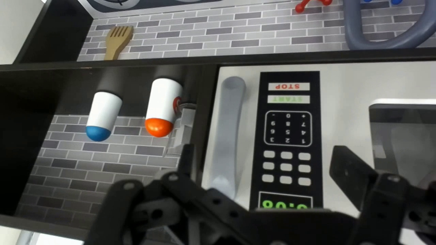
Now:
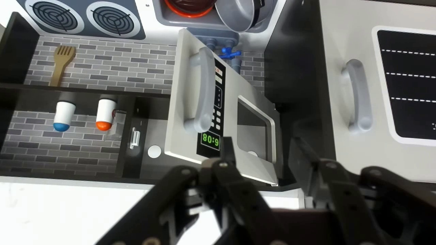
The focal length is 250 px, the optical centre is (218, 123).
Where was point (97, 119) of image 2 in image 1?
[148, 116]
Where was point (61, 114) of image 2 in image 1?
[99, 112]
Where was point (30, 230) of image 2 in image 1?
out of view
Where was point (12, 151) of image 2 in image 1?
[43, 172]
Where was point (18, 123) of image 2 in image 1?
[56, 131]
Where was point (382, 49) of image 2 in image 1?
out of view
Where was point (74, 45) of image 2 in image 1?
[132, 24]
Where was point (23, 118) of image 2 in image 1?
[63, 124]
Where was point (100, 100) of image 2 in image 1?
[154, 82]
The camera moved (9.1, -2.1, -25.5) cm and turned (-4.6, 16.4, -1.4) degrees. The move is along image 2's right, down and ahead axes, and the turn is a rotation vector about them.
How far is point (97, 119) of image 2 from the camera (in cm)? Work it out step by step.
In image 1: (148, 116)
Lens distortion: small
With the camera's turn undone = (148, 116) rotated by (4.6, -16.4, 1.4) degrees = (61, 90)
Shift in x = 61 - 97 = -36 px
Pixels from centre = 61 - 218 = -157 px
Depth = (focal length * move right - pixels from centre * move ahead) / shift = (250 * 9.1 - (-157) * (-25.5)) / (-36) = (2275 - 4003.5) / (-36) = -1728.5 / (-36) = 48.0 cm
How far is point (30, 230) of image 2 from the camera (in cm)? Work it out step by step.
In image 1: out of view, so can't triangulate
Depth ~ 48.3 cm
